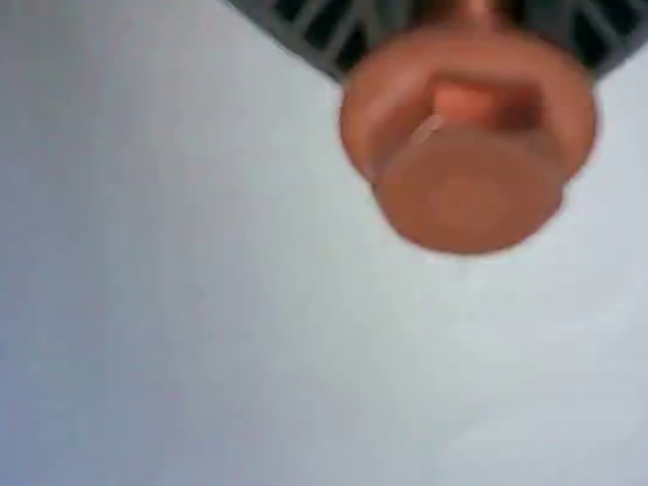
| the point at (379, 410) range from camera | 28.9 centimeters |
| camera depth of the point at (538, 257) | 28.3 centimeters |
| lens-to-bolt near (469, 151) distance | 6.9 centimeters |
